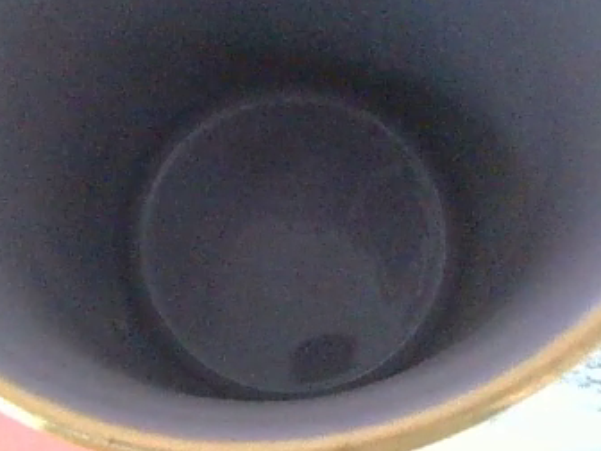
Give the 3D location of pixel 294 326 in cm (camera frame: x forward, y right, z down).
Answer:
(12.3, -0.1, 1.7)

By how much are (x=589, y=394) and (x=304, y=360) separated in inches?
6.69

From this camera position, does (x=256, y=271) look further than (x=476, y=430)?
No

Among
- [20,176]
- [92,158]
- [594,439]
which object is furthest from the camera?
[594,439]

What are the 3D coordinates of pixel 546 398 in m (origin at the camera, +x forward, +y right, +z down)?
(0.255, 0.086, 0.061)

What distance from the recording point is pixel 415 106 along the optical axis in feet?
0.387

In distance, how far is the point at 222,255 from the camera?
0.413ft

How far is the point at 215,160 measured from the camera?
12.9cm

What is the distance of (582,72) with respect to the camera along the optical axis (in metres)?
0.075

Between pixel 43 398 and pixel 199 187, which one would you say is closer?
pixel 43 398

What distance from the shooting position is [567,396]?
255mm

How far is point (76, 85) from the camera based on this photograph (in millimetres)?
99

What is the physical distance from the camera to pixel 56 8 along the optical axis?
0.089 meters

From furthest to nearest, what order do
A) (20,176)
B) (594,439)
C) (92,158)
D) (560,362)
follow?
(594,439), (92,158), (20,176), (560,362)

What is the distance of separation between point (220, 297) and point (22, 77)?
0.053 meters

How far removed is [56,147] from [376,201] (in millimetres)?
56

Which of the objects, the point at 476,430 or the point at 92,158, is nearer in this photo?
the point at 92,158

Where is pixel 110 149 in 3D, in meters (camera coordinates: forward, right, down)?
(0.113, -0.031, -0.012)

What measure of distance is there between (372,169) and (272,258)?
0.94 inches

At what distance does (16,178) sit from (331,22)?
0.177 ft

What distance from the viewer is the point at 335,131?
129 mm

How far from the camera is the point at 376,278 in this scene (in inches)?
4.87
